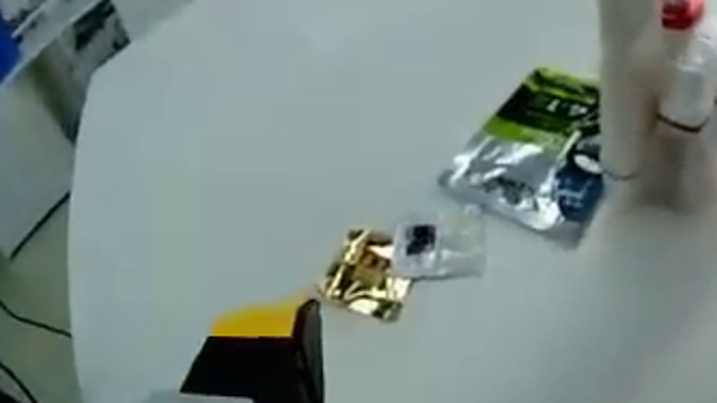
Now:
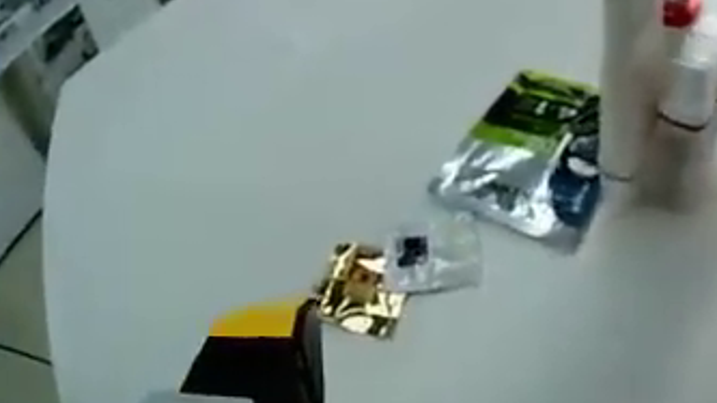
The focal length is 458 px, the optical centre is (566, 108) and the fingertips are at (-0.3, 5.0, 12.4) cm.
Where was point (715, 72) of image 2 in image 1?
[714, 73]
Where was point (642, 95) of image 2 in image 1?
[642, 96]
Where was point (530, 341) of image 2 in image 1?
[527, 330]
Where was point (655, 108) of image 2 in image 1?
[655, 109]
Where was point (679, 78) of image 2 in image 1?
[677, 80]
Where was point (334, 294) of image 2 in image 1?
[344, 277]
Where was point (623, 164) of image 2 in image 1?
[624, 163]
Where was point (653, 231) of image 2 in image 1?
[655, 229]
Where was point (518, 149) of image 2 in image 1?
[527, 145]
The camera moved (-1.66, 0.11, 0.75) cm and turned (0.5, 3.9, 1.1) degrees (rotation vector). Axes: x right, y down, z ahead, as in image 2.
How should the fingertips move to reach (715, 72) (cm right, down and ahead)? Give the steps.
In image 1: (714, 73)
Lens distortion: small
Without the rotation = (714, 73) rotated by (-0.5, -3.9, -1.1) degrees = (680, 75)
Parallax in x = 680 - 715 = -35 px
Pixels from centre = 680 - 566 = 114 px
Depth = (focal length * move right - pixels from centre * move ahead) / parallax = (458 * (-1.66) - 114 * 0.75) / (-35) = (-760.28 - 85.5) / (-35) = -845.78 / (-35) = 24.2 cm
Right of the camera: about 8.2 cm
Down from the camera: about -2.0 cm
From the fingertips = (right, down, depth) - fingertips = (8.2, -2.0, 24.2) - (-0.3, 5.0, 12.4) = (8.5, -7.0, 11.8) cm
Between the fingers? no
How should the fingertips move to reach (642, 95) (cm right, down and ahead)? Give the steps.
In image 1: (642, 96)
Lens distortion: small
Without the rotation = (642, 96) rotated by (-0.5, -3.9, -1.1) degrees = (610, 99)
Parallax in x = 610 - 642 = -32 px
Pixels from centre = 610 - 566 = 44 px
Depth = (focal length * move right - pixels from centre * move ahead) / parallax = (458 * (-1.66) - 44 * 0.75) / (-32) = (-760.28 - 33) / (-32) = -793.28 / (-32) = 24.8 cm
Right of the camera = (x - centre x) * depth / focal length = (642 - 566) * 24.8 / 458 = 4.1 cm
Down from the camera = (y - centre y) * depth / focal length = (95 - 108) * 24.8 / 458 = -0.7 cm
From the fingertips = (right, down, depth) - fingertips = (4.1, -0.7, 24.8) - (-0.3, 5.0, 12.4) = (4.4, -5.7, 12.4) cm
Between the fingers? no
